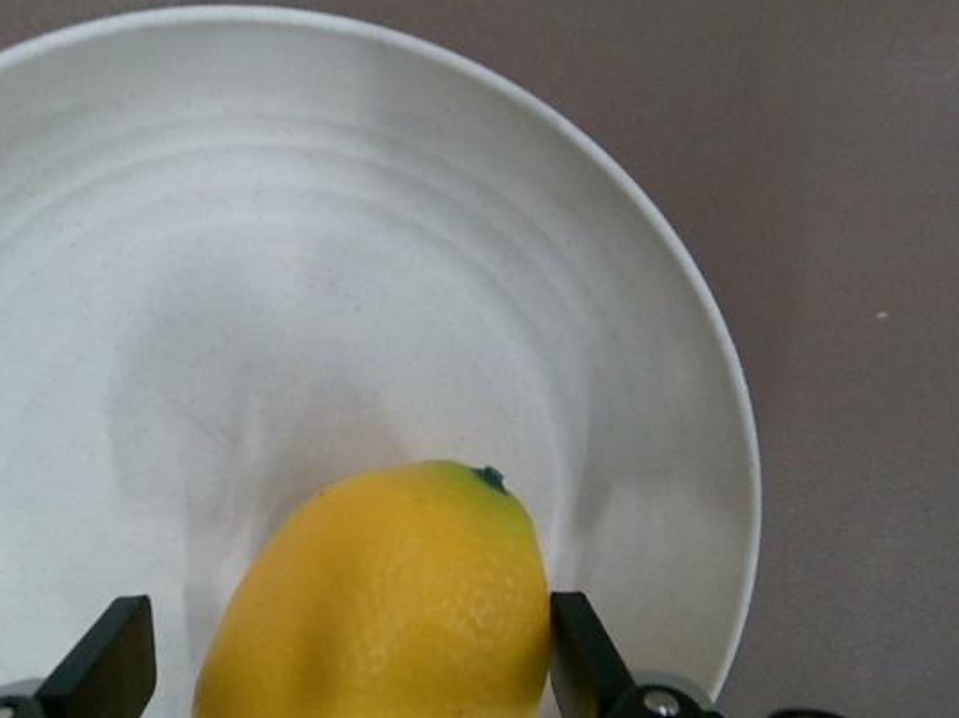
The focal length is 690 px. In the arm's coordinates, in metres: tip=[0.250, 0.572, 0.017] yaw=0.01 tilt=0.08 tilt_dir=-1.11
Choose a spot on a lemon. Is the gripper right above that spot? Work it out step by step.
Lemon: at (383, 642)
Spot straight below the gripper: (352, 606)
Offset right in the image ≈ 0.006 m
Offset up in the image ≈ 0.018 m (measured in the arm's xy plane; from this camera angle, the point appears below the landing spot)
Image right, in the arm's axes = (cos(yaw), sin(yaw)) = (cos(0.01), sin(0.01)) = (1.000, 0.010)
Image up, in the arm's axes = (-sin(yaw), cos(yaw)) = (-0.010, 1.000)
Move = offset right · image right + offset up · image up = 0.006 · (1.000, 0.010) + 0.018 · (-0.010, 1.000) = (0.006, 0.018) m
Target = tip + move = (0.250, 0.572) + (0.006, 0.018) = (0.256, 0.590) m
Length of the move = √(0.006² + 0.018²) = 0.019 m
Lined up (within 0.02 m)? 0.019 < 0.02, so yes
